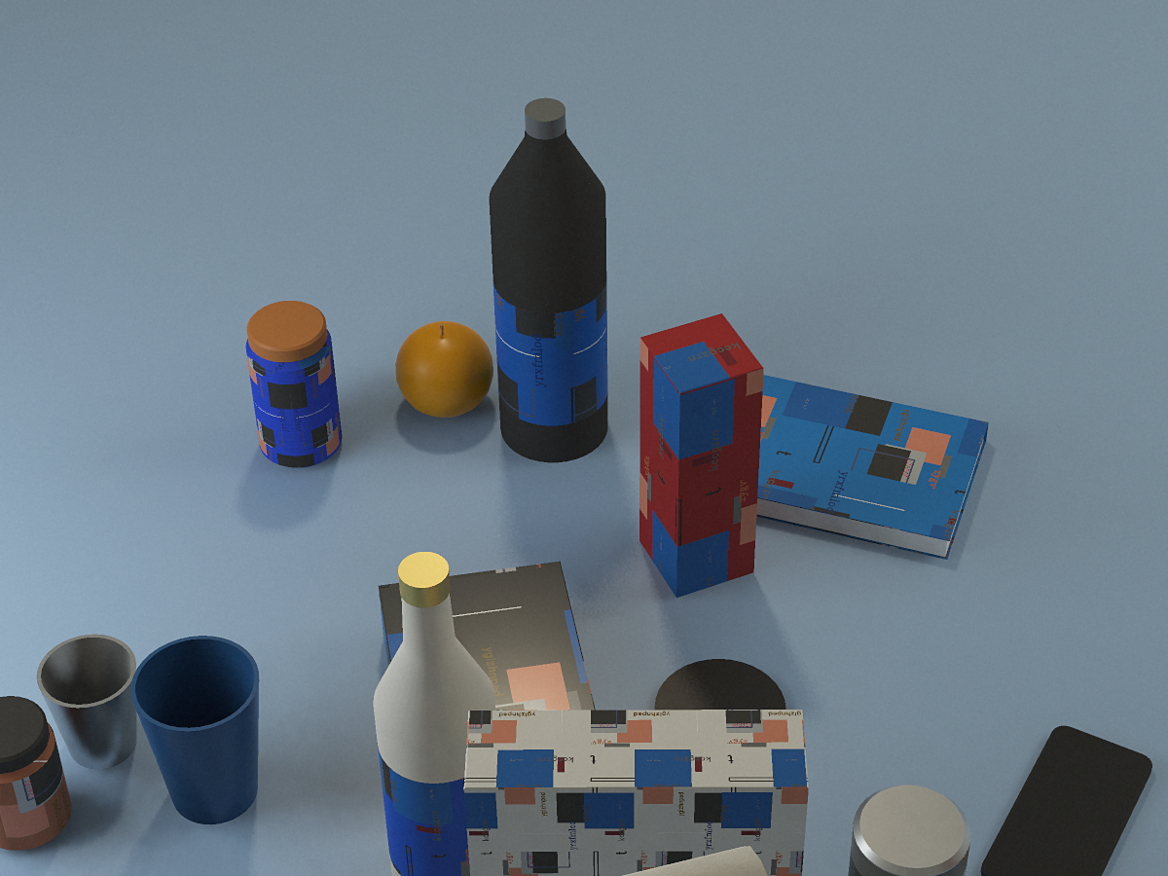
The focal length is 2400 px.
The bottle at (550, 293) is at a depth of 1.8 m.
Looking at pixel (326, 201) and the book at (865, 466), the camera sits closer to the book at (865, 466).
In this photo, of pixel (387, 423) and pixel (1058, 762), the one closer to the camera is pixel (1058, 762).
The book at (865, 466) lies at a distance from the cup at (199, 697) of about 0.6 m.
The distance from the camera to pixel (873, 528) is 1.9 m.
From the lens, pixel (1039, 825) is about 1.6 m away.
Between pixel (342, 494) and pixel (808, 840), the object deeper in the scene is pixel (342, 494).
